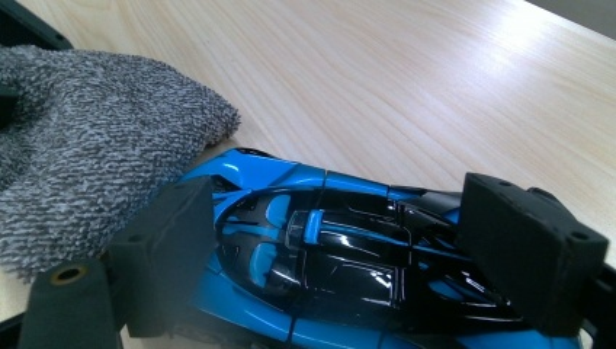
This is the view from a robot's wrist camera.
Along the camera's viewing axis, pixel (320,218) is 0.099 metres out.
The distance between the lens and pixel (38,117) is 0.122 metres.
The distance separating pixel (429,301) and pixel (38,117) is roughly 0.154 metres.
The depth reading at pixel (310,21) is 0.246 metres.
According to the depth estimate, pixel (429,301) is 0.087 metres from the camera.
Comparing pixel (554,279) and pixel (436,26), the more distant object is pixel (436,26).
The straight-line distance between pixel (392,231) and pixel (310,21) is 0.203 metres.
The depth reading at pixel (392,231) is 0.099 metres.
